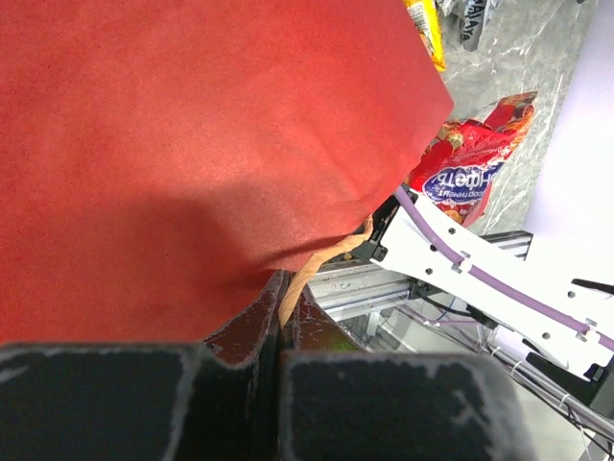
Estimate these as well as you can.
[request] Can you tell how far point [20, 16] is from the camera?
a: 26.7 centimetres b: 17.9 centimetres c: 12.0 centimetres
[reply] c
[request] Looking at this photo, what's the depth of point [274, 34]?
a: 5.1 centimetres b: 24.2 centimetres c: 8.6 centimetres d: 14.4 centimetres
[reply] d
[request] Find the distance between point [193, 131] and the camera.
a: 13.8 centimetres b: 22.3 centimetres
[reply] a
